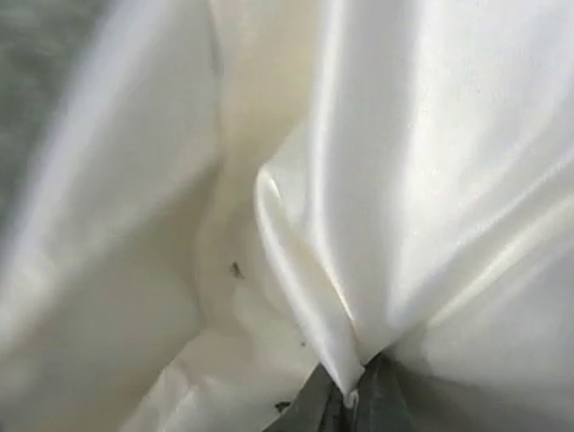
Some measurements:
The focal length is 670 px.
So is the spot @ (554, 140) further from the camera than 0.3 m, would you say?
no
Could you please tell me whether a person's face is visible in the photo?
No, there isn't one.
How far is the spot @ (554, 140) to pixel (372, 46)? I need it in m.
about 0.049 m
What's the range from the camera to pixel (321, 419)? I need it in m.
about 0.102 m
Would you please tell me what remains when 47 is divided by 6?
The remainder is 5, because 6 times 7 is 42 and 47 minus 42 is 5.
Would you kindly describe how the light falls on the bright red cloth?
The cloth is actually white to cream rather than bright red, and the light gives it a soft sheen along its folds.
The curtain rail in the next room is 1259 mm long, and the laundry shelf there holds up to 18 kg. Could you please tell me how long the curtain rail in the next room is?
The curtain rail in the next room is 1259 mm long.
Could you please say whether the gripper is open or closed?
Closed, pinching the fabric.
